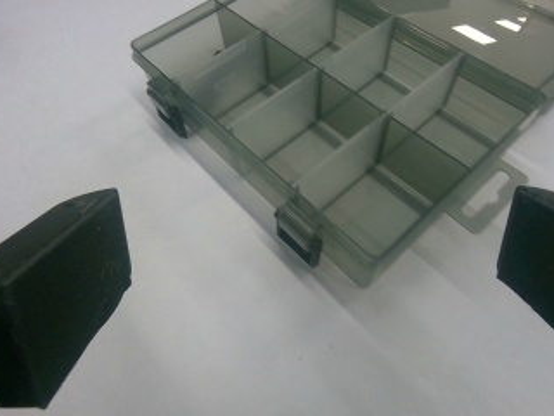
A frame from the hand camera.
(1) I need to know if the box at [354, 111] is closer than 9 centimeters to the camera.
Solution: No
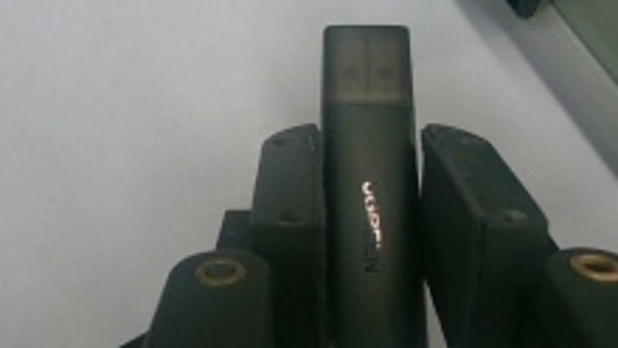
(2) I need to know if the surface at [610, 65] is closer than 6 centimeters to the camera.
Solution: No
